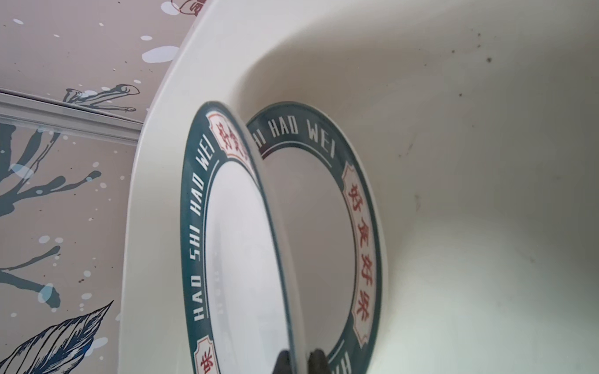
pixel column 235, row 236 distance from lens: 6.5 inches
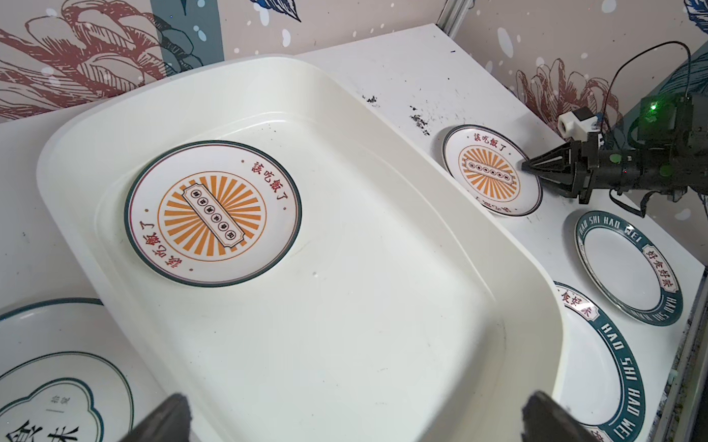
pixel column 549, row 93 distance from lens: 28.9 inches
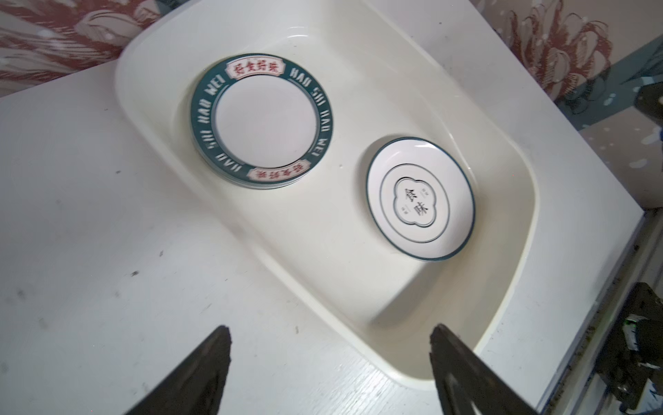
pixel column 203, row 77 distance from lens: 11.7 inches
